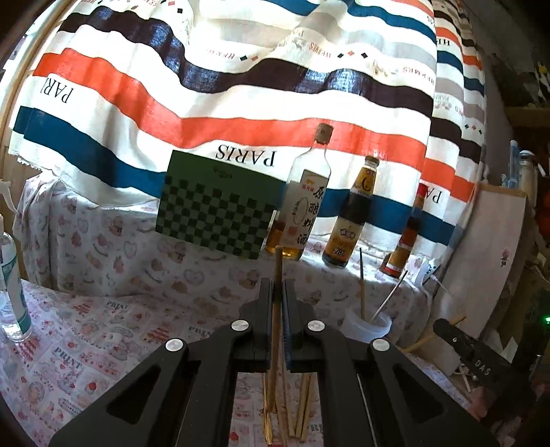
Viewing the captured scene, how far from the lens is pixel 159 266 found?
326mm

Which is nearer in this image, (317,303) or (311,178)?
(311,178)

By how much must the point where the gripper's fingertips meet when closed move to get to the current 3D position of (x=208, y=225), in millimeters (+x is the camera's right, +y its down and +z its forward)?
(-97, -41, 177)

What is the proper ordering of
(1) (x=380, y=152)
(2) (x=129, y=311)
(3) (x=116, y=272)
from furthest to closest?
1. (1) (x=380, y=152)
2. (3) (x=116, y=272)
3. (2) (x=129, y=311)

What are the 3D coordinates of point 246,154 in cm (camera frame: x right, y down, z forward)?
(-5.5, -15.2, 40.5)

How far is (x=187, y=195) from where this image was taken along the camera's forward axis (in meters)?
0.289

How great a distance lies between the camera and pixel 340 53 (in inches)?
12.73

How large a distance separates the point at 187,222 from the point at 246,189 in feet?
0.338

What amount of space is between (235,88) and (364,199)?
327 millimetres

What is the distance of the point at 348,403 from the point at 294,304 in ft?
0.188

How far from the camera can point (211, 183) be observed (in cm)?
28.9

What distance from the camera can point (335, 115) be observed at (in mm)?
357

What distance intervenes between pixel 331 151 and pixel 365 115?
11.8cm

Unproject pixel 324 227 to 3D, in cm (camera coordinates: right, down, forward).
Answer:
(10.8, -0.5, 44.4)

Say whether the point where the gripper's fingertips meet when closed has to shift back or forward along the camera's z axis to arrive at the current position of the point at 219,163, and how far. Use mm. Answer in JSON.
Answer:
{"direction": "forward", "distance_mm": 153}

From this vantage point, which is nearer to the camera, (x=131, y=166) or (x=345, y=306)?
(x=131, y=166)

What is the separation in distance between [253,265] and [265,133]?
0.256 m

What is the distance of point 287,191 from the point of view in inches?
14.27

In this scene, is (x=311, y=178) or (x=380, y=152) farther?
(x=380, y=152)

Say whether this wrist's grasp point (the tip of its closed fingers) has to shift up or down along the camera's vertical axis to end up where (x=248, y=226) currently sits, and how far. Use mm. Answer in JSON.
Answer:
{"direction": "up", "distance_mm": 40}

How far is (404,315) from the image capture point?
0.444 metres

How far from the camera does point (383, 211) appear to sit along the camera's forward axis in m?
0.390

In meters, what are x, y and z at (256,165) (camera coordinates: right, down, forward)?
(-0.033, -0.125, 0.400)

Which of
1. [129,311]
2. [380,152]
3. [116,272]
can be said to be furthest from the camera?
[380,152]

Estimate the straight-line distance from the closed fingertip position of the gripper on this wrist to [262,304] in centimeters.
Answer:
3.5

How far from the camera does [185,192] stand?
0.942 feet

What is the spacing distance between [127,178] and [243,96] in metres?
0.257
